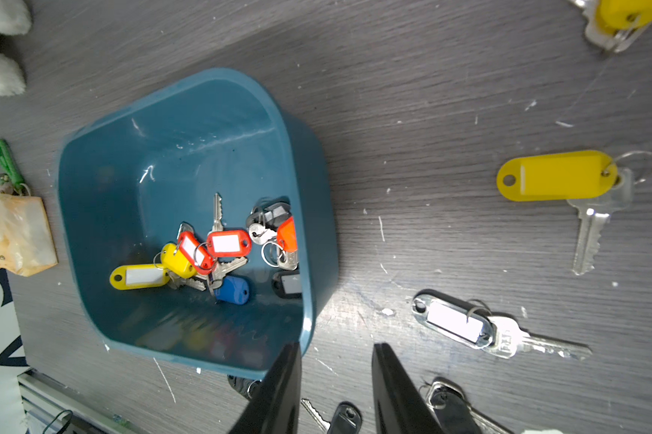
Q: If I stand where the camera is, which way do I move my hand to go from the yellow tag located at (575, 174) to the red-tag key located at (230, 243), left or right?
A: left
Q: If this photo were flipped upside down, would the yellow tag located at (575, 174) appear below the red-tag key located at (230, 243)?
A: yes
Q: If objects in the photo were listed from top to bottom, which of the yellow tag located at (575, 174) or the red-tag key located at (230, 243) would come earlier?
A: the yellow tag
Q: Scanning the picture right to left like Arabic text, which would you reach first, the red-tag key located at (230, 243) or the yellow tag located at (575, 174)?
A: the yellow tag
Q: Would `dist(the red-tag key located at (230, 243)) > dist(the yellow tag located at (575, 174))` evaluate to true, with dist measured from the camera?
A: yes
